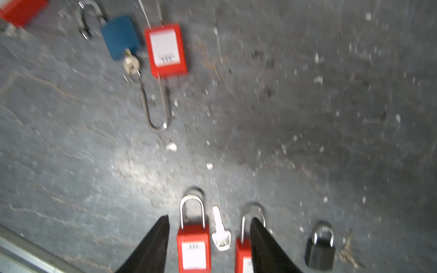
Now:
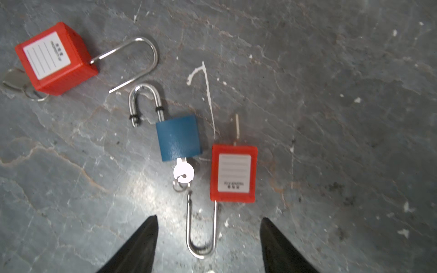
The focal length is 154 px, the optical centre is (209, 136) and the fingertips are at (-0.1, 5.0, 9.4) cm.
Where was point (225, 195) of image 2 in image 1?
[162, 68]
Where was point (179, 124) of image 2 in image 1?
[118, 26]
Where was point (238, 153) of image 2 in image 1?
[164, 30]
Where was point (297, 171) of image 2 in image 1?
[223, 48]
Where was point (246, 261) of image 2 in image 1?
[197, 130]
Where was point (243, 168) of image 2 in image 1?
[171, 41]
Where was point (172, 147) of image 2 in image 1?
[117, 46]
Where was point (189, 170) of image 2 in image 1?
[135, 62]
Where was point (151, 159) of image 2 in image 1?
[105, 64]
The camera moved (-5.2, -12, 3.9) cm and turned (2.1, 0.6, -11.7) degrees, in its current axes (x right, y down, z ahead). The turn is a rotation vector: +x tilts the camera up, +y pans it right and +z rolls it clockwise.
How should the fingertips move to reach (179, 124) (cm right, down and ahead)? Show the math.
In image 1: (118, 26)
Lens distortion: small
With the camera's turn undone = (118, 26) rotated by (-2.1, -0.6, 11.7) degrees = (141, 18)
Disparity in y = 18 - 124 = -106 px
Pixels from centre = 18 - 136 = -118 px
Depth = (focal length · move down - pixels from centre · move ahead) / disparity = (154 · (-12) - (-118) · 3.9) / (-106) = (-1848 - (-460.2)) / (-106) = -1387.8 / (-106) = 13.1 cm
Right of the camera = (x - centre x) · depth / focal length = (179 - 209) · 13.1 / 154 = -2.6 cm
Down from the camera = (y - centre y) · depth / focal length = (124 - 136) · 13.1 / 154 = -1.0 cm
Offset = (right, down, depth) - fingertips = (-2.6, -1.0, 13.1) - (-0.1, 5.0, 9.4) = (-2.5, -6.0, 3.7) cm
Is that point where the fingertips would close? no
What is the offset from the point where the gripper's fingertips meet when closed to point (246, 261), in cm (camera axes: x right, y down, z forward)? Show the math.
In image 1: (197, 130)
Lens distortion: small
With the camera's turn undone = (197, 130) rotated by (-2.1, -0.6, 11.7) degrees = (196, 133)
Disparity in y = 133 - 261 = -128 px
Pixels from centre = 133 - 136 = -3 px
Depth = (focal length · move down - pixels from centre · move ahead) / disparity = (154 · (-12) - (-3) · 3.9) / (-128) = (-1848 - (-11.7)) / (-128) = -1836.3 / (-128) = 14.3 cm
Right of the camera ≈ 3.5 cm
Down from the camera ≈ 10.9 cm
Offset = (right, down, depth) - fingertips = (3.5, 10.9, 14.3) - (-0.1, 5.0, 9.4) = (3.6, 5.9, 4.9) cm
Is that point where the fingertips would close? no
